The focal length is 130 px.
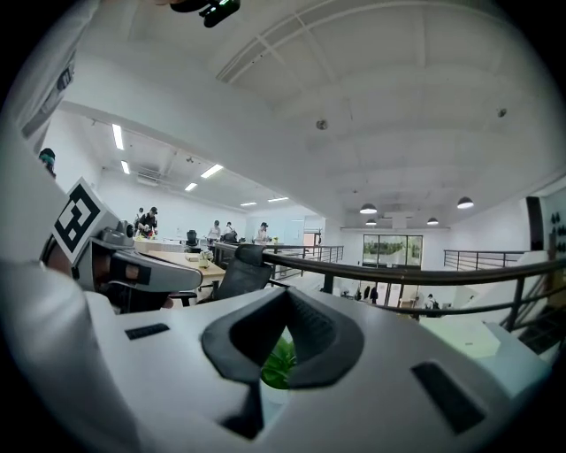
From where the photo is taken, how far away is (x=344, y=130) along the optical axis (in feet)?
8.282

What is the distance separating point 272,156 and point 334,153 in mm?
1953

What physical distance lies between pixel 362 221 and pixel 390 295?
182.07 inches

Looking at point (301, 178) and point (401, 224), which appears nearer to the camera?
point (301, 178)

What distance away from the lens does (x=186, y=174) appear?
187.40 inches

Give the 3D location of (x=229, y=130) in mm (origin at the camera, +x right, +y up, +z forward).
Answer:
(-872, 1389, 1664)

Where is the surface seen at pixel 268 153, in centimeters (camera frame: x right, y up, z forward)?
(-37.4, 134.3, 237.7)

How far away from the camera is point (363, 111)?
1903 mm

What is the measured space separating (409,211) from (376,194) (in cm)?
194.3

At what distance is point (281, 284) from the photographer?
3.416 feet

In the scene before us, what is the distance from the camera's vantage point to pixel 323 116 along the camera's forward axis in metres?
2.245

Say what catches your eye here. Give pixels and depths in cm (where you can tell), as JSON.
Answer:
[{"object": "dark railing", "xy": [425, 274]}, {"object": "potted plant", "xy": [279, 362]}, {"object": "black office chair", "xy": [240, 270], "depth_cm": 105.2}]

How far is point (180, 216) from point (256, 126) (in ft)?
18.797

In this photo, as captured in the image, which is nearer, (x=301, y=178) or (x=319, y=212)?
(x=301, y=178)

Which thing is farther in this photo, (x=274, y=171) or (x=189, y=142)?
(x=274, y=171)

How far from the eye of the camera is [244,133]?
187.7cm

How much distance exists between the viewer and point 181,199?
5.236m

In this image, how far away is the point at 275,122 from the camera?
2.329m
